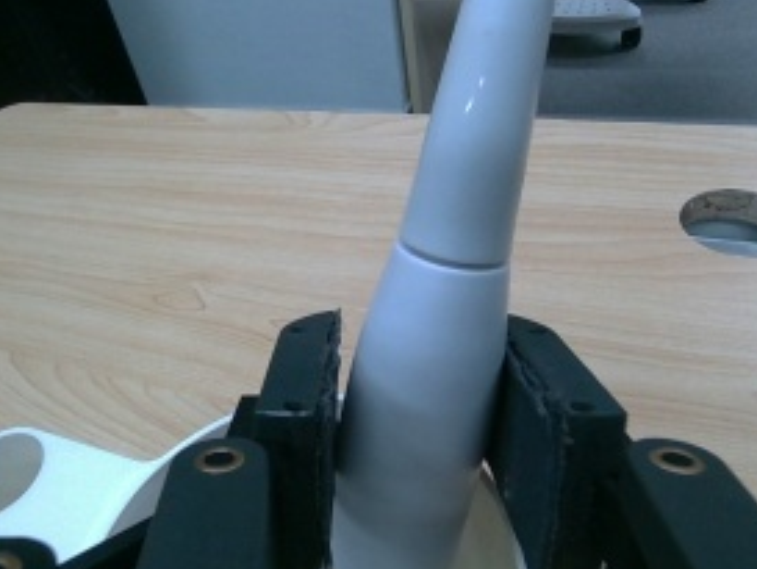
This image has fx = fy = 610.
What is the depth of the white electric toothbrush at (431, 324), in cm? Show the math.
Actual size ≈ 2.0 cm
Opposite edges: (369, 311), (502, 339)
Apparent size = sqrt((502 - 369)^2 + (339 - 311)^2) = 136 px
Distance from the camera = focal length * actual size / apparent size = 610 * 2.0 / 136 = 9.0 cm
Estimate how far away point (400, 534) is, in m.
0.09
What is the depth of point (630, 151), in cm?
32.4
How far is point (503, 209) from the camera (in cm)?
8.1
